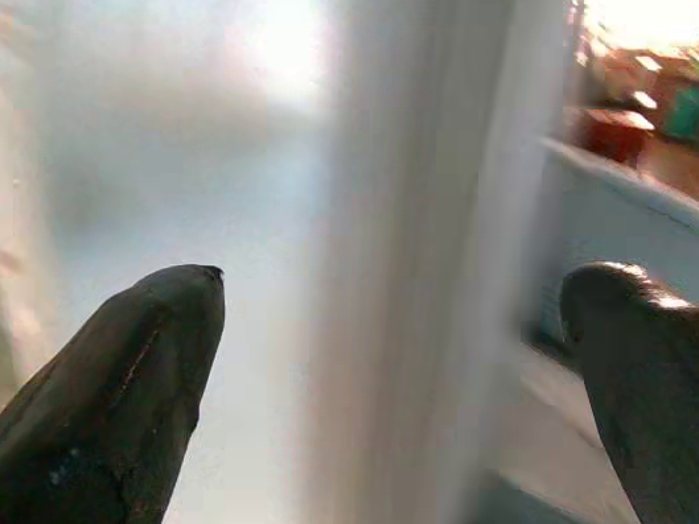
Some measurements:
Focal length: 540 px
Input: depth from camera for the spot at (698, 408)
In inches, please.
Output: approximately 2.5 in
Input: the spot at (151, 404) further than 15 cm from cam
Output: nope
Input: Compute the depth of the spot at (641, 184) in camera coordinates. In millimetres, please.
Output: approximately 259 mm
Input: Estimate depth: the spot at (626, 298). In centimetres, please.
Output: approximately 8.3 cm
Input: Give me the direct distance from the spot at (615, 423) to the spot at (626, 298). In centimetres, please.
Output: approximately 1.9 cm
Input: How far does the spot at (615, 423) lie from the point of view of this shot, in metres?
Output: approximately 0.082 m
